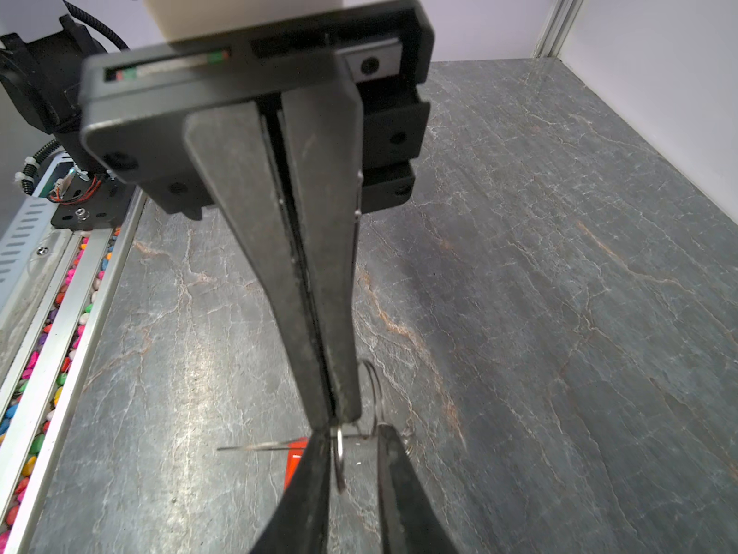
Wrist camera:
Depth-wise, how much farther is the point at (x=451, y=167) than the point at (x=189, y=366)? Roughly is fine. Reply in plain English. Approximately 16 cm.
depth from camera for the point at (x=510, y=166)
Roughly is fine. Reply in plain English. Maybe 43 cm.
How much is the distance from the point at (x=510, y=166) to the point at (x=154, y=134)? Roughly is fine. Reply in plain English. ~45 cm
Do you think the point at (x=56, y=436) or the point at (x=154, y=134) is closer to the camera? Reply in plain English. That would be the point at (x=154, y=134).
